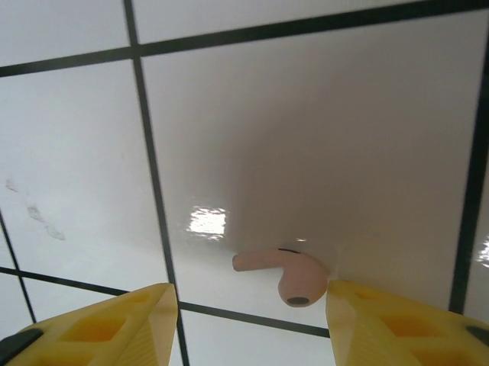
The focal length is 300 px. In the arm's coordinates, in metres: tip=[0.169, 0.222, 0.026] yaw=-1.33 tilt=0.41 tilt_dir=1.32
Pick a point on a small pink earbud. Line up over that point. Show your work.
Small pink earbud: at (302, 285)
Where the gripper would land: (265, 273)
Gap right in the picture ~ 0.014 m
Gap up in the picture ~ 0.001 m
Picture right, in the arm's axes = (cos(yaw), sin(yaw)) = (cos(-1.33), sin(-1.33)) = (0.238, -0.971)
Picture up, in the arm's axes = (-sin(yaw), cos(yaw)) = (0.971, 0.238)
Move = gap right * picture right + gap up * picture up = 0.014 * (0.238, -0.971) + 0.001 * (0.971, 0.238) = (0.004, -0.013) m
New position = tip + move = (0.169, 0.222) + (0.004, -0.013) = (0.173, 0.209) m
Length of the move = sqrt(0.004**2 + (-0.013)**2) = 0.014 m
Already lined up (within 0.02 m)? 0.014 < 0.02, so yes
